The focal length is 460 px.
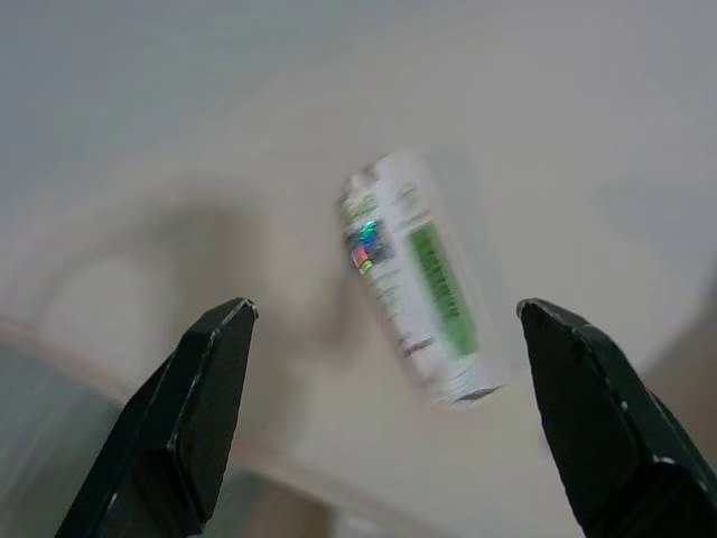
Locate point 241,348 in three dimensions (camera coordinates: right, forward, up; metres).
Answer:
(-0.026, 0.099, -0.018)

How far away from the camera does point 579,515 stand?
7.7 centimetres

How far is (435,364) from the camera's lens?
0.224 metres

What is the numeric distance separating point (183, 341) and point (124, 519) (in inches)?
1.17

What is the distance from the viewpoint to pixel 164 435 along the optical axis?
0.065m

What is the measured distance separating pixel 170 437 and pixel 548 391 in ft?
0.235

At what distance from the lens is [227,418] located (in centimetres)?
8.8

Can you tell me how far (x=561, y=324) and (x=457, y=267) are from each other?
15.3cm

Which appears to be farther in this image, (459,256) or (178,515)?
(459,256)

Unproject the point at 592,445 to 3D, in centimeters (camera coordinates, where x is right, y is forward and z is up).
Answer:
(3.9, 7.6, -3.0)

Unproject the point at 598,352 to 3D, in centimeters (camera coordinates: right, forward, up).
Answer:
(4.1, 7.9, -1.5)

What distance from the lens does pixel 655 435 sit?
6.6cm

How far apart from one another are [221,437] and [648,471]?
0.226 feet

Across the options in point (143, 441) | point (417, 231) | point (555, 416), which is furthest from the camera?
point (417, 231)

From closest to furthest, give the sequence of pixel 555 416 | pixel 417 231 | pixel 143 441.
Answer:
pixel 143 441
pixel 555 416
pixel 417 231

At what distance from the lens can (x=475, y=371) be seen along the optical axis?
22.3 centimetres

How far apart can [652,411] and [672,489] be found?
0.035ft

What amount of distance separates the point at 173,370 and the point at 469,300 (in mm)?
183

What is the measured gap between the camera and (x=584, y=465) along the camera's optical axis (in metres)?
0.077

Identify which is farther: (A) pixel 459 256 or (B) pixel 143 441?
(A) pixel 459 256

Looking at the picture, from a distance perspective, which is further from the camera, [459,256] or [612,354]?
[459,256]

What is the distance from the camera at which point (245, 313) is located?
105 millimetres

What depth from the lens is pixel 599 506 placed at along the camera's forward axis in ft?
0.236
